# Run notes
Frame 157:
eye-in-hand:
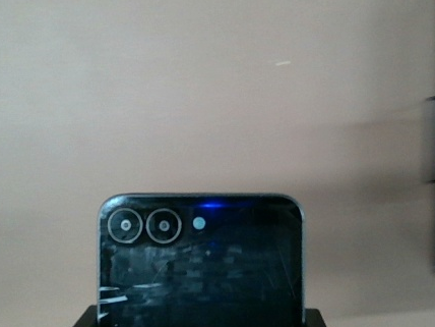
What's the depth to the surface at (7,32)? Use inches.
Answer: 15.1
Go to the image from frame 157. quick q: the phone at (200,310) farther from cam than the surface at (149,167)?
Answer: No.
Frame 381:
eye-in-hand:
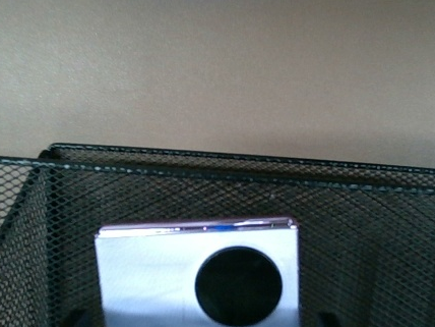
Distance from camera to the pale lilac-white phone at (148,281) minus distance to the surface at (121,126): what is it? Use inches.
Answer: -3.4
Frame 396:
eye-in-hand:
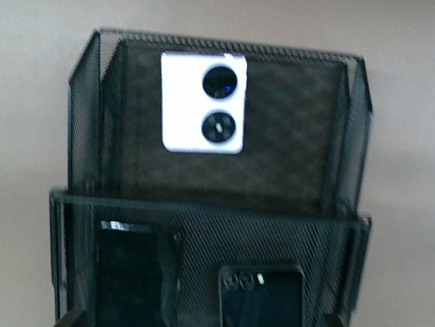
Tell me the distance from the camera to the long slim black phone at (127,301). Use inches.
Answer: 17.0
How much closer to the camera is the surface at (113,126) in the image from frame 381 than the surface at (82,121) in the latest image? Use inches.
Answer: 5.0
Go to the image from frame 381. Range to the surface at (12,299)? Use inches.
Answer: 7.7
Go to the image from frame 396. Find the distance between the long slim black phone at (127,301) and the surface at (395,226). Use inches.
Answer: 12.7
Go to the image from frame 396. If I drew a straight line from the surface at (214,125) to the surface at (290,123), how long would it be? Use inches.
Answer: 3.3
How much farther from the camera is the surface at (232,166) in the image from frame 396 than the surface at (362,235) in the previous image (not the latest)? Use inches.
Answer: 9.1
